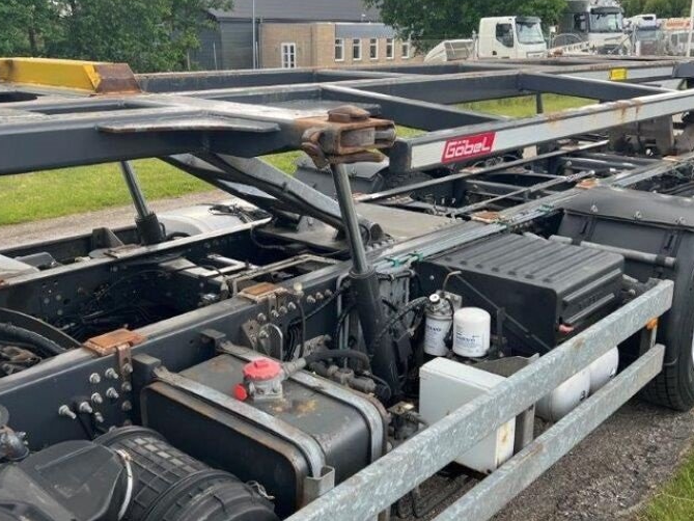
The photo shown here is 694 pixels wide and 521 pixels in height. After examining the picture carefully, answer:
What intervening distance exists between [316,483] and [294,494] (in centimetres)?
10

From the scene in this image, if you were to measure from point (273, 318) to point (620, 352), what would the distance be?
2094mm

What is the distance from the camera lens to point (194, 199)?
9732 mm

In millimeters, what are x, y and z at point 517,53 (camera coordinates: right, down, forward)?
(5153, -6278, 25561)

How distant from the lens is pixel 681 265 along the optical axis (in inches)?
174

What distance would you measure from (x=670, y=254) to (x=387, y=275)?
5.69 feet

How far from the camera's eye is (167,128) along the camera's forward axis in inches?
98.2

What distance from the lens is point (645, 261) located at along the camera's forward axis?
439 centimetres

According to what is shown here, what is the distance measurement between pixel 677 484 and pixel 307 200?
2.16m

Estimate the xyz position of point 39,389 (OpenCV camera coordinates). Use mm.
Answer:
(-937, 394, 2535)

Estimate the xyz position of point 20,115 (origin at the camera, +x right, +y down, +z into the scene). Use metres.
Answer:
(-0.97, -0.43, 2.45)

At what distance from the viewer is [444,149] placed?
10.8 feet

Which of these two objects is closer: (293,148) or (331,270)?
(293,148)

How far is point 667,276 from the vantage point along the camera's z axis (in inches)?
174

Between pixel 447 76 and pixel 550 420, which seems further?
pixel 447 76

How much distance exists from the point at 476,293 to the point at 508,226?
80 cm

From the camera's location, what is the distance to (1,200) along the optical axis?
367 inches

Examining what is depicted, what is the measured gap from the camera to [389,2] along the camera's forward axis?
30.2 m

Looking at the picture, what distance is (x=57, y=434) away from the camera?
262 centimetres

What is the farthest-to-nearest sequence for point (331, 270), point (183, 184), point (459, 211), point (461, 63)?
point (183, 184)
point (461, 63)
point (459, 211)
point (331, 270)

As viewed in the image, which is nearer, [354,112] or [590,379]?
[354,112]

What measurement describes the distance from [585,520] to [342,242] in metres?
1.67

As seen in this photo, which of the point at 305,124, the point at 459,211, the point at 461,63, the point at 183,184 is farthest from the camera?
the point at 183,184
